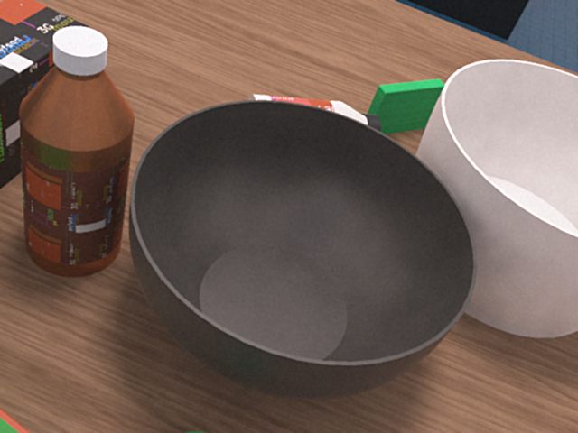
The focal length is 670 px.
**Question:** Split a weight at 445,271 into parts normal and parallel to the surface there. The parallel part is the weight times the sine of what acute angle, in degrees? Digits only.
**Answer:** 78

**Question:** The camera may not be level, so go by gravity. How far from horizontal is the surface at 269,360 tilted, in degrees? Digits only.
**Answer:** 89

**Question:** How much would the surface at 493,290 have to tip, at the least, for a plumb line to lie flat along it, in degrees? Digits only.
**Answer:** 10

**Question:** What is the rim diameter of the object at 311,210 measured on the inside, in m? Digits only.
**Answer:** 0.228

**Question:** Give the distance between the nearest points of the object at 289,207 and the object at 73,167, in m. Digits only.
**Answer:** 0.009

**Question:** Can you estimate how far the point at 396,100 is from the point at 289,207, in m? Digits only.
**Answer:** 0.189

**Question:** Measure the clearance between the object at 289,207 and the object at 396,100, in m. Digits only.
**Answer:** 0.135

